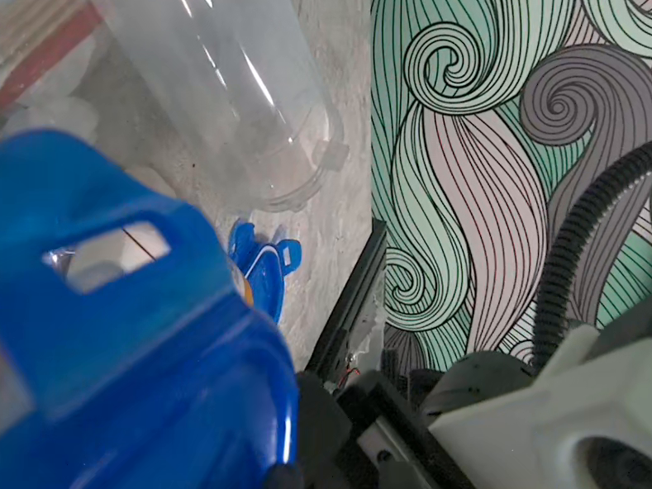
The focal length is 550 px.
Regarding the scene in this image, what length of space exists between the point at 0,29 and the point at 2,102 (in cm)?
2.4

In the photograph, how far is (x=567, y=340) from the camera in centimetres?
14.4

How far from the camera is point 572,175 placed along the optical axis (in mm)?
717

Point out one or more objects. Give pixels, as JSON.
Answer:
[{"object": "empty clear container", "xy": [216, 30]}, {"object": "blue lid", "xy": [112, 435]}]

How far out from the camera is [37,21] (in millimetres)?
200

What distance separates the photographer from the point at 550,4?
62.0cm

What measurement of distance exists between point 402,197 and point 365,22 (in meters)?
0.283

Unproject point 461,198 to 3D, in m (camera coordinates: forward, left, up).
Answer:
(0.783, -0.192, 0.064)

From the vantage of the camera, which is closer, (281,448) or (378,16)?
(281,448)

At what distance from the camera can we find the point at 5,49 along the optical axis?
7.47 inches

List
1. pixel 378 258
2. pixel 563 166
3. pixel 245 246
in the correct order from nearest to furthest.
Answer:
pixel 245 246 → pixel 563 166 → pixel 378 258

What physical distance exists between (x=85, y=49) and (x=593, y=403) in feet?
0.714

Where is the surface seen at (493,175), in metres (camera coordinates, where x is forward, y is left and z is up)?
(0.751, -0.229, 0.091)

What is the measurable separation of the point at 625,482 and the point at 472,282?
75.4 cm

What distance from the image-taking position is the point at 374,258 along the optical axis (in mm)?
787

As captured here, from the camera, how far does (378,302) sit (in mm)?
835

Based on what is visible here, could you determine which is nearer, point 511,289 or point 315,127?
point 315,127

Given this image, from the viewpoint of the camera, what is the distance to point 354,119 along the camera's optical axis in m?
0.608
